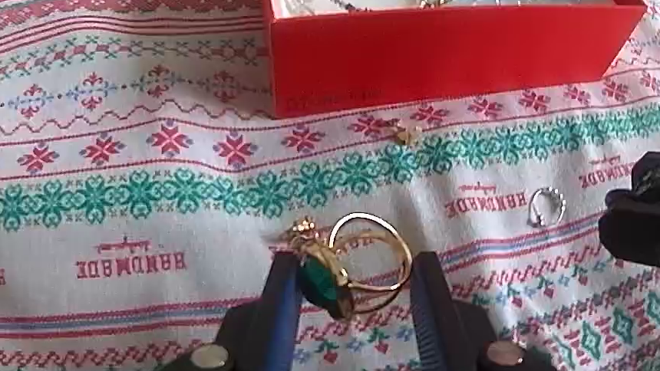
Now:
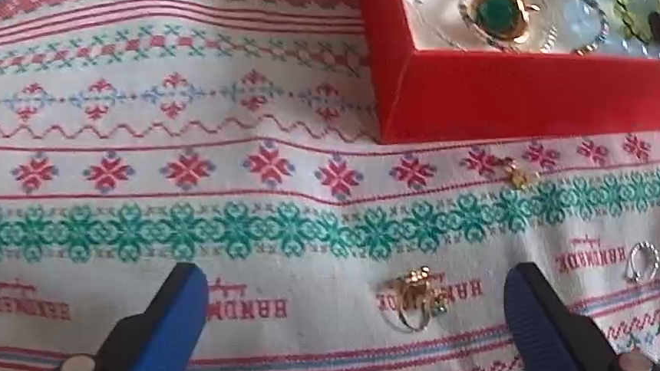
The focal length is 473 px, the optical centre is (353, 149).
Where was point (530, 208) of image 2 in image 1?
[417, 161]
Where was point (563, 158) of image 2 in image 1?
[452, 115]
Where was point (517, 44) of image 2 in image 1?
hidden
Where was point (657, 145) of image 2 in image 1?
[557, 97]
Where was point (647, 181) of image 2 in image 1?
[545, 130]
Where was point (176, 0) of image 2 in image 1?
[97, 16]
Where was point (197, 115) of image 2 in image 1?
[111, 106]
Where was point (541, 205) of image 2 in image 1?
[428, 157]
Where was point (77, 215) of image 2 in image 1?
[11, 192]
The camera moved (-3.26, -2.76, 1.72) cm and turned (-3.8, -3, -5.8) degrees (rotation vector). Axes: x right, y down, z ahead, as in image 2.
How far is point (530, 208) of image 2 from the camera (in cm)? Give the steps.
Same point in image 1: (417, 161)
Lens distortion: too large to triangulate
Depth ≈ 17.4 cm
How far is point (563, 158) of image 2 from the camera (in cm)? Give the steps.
Same point in image 1: (452, 115)
Lens distortion: too large to triangulate
Depth ≈ 18.9 cm
